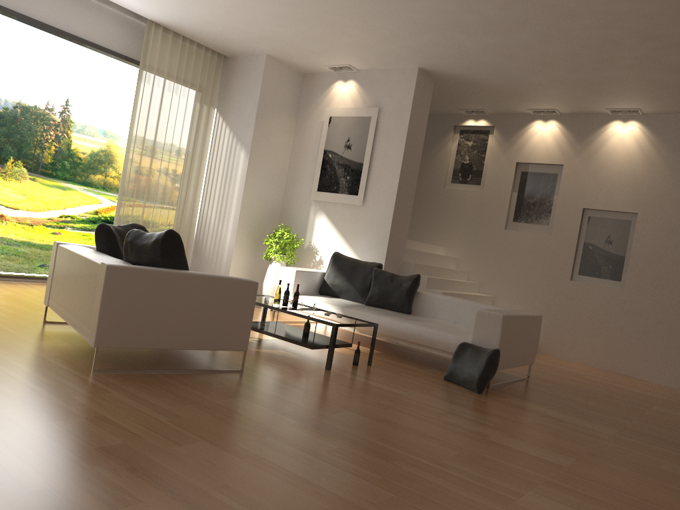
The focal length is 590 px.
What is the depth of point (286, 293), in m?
6.040
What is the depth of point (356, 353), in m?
5.772
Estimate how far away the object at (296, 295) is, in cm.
611.1
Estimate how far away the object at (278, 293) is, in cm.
613.2
